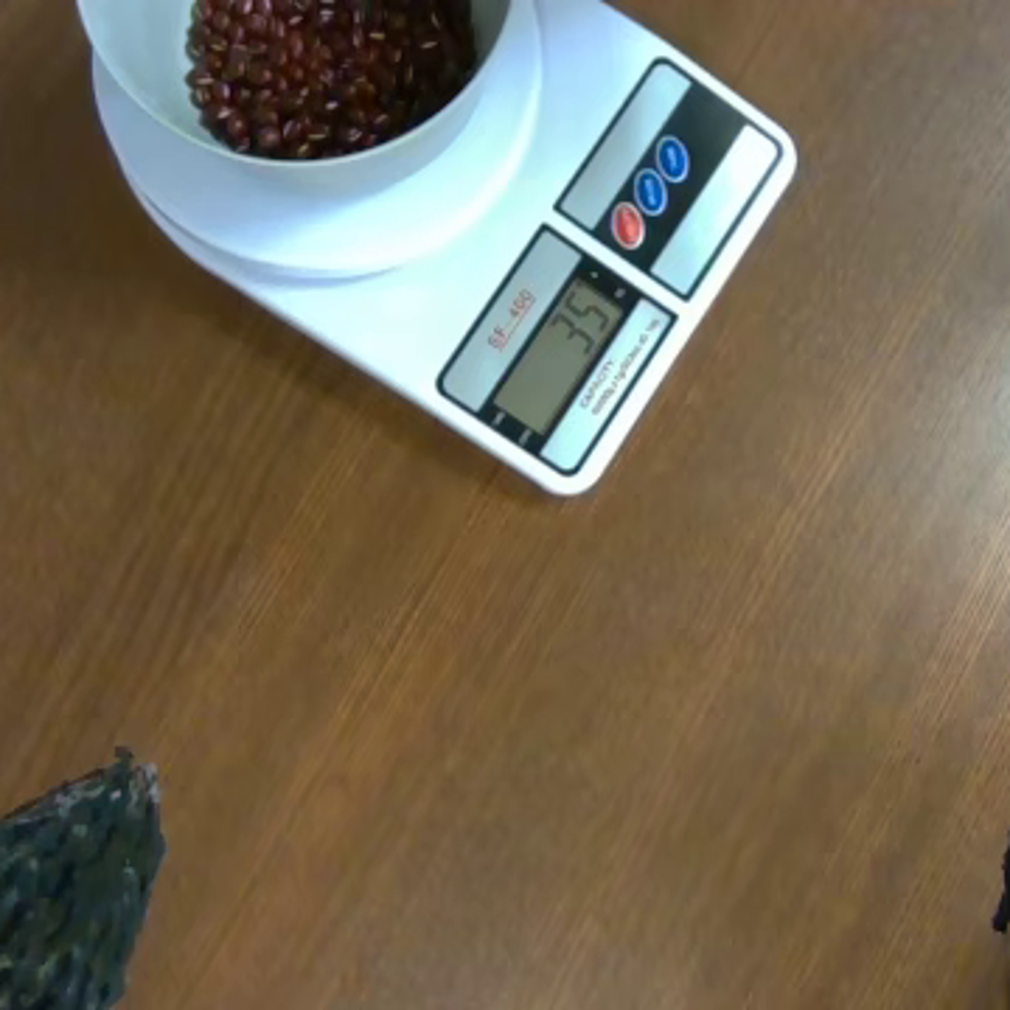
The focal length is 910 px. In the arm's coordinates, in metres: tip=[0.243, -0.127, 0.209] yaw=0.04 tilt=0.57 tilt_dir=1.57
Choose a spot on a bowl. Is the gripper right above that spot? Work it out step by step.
Bowl: at (152, 68)
Spot straight below the gripper: (577, 679)
Gap right in the image ≈ -0.127 m
Gap up in the image ≈ 0.179 m
Image right, in the arm's axes = (cos(yaw), sin(yaw)) = (cos(0.04), sin(0.04)) = (0.999, 0.040)
Image up, in the arm's axes = (-sin(yaw), cos(yaw)) = (-0.040, 0.999)
Move = gap right * image right + gap up * image up = -0.127 * (0.999, 0.040) + 0.179 * (-0.040, 0.999) = (-0.134, 0.174) m
Target = tip + move = (0.243, -0.127) + (-0.134, 0.174) = (0.109, 0.047) m
Distance to move = sqrt((-0.134)^2 + 0.174^2) = 0.220 m
Lined up (within 0.02 m)? 0.220 >= 0.02, so no
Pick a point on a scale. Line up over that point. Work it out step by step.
Scale: at (506, 281)
Spot straight below the gripper: (577, 679)
Gap right in the image ≈ -0.027 m
Gap up in the image ≈ 0.132 m
Image right, in the arm's axes = (cos(yaw), sin(yaw)) = (cos(0.04), sin(0.04)) = (0.999, 0.040)
Image up, in the arm's axes = (-sin(yaw), cos(yaw)) = (-0.040, 0.999)
Move = gap right * image right + gap up * image up = -0.027 * (0.999, 0.040) + 0.132 * (-0.040, 0.999) = (-0.032, 0.131) m
Target = tip + move = (0.243, -0.127) + (-0.032, 0.131) = (0.211, 0.004) m
Distance to move = sqrt((-0.032)^2 + 0.131^2) = 0.135 m
Lined up to begin with (within 0.02 m)? 0.135 >= 0.02, so no
